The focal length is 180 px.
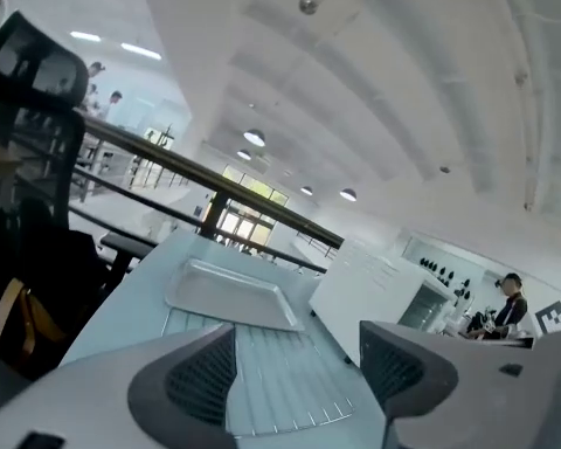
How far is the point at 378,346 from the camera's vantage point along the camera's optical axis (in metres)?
0.062

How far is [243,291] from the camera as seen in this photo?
0.460m

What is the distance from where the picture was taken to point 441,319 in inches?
16.27

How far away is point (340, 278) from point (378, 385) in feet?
1.362

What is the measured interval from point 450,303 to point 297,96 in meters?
4.417

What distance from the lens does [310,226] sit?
93.8 cm

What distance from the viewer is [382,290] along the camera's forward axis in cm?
33.0

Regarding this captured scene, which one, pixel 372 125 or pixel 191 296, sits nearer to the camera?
pixel 191 296

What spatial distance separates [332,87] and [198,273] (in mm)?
3935

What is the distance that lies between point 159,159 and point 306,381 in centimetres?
88.6

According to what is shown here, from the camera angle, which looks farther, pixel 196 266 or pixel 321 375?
pixel 196 266

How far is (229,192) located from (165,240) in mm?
352

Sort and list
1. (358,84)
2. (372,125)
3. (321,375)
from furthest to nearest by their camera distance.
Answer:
(372,125)
(358,84)
(321,375)

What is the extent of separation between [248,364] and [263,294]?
0.837 feet

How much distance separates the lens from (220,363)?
0.068 meters

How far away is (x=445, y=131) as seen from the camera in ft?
7.343

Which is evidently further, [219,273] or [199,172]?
[199,172]

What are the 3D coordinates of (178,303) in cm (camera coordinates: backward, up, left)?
(-28.9, -14.2, 19.2)

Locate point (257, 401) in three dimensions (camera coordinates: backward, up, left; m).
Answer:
(-0.178, -0.244, 0.038)

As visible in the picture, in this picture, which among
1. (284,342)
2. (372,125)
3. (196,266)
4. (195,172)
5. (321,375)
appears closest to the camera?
(321,375)

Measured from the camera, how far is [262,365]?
249 mm

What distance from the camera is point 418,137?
9.286 feet

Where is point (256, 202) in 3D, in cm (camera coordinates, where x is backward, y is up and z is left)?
(-82.3, 10.1, 11.2)
